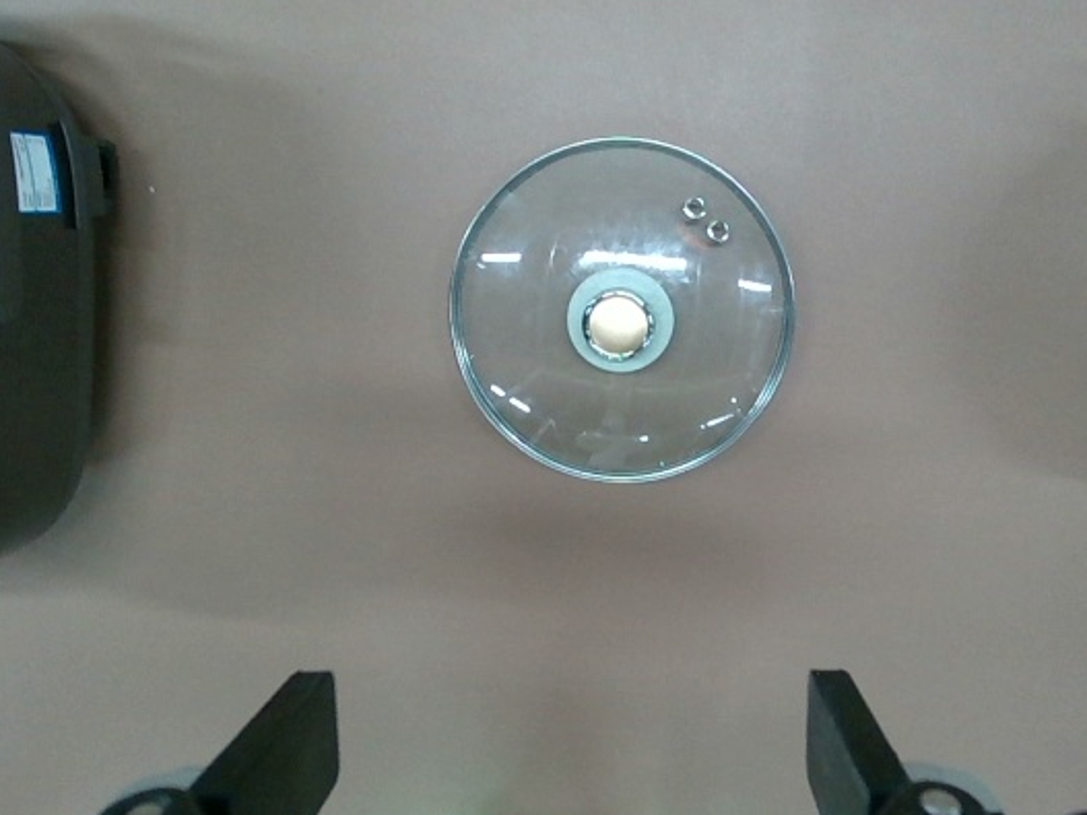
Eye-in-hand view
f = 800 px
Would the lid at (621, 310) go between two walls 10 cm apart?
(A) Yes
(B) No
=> (B) No
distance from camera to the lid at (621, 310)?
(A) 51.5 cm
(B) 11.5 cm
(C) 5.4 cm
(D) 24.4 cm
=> (A) 51.5 cm
